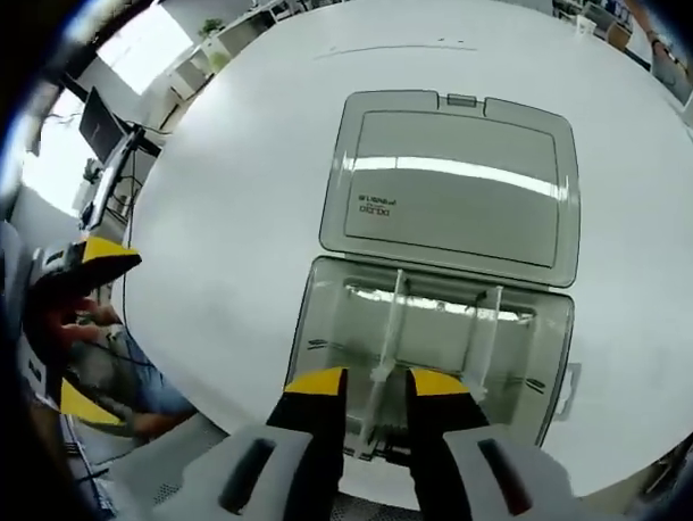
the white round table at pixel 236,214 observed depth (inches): 9.9
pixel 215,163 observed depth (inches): 12.1
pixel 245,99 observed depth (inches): 13.8
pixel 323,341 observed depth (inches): 6.7
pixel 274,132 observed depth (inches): 10.9
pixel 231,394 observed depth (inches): 7.6
